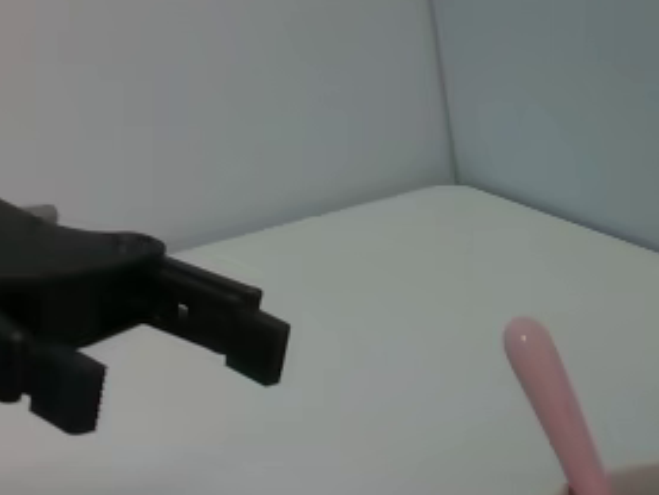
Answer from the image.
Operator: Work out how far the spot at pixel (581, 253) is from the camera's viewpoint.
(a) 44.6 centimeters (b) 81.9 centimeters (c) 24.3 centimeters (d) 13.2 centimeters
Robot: (b) 81.9 centimeters
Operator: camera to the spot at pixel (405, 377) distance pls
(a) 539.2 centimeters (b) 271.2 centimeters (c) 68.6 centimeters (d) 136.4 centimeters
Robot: (c) 68.6 centimeters
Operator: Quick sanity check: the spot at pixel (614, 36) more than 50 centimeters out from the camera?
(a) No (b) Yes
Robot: (b) Yes
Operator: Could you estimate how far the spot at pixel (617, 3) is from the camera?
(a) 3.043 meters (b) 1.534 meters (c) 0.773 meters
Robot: (c) 0.773 meters
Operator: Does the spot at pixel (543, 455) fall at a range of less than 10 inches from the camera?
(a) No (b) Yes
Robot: (a) No
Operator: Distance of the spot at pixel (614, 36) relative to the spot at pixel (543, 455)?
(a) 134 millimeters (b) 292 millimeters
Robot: (b) 292 millimeters
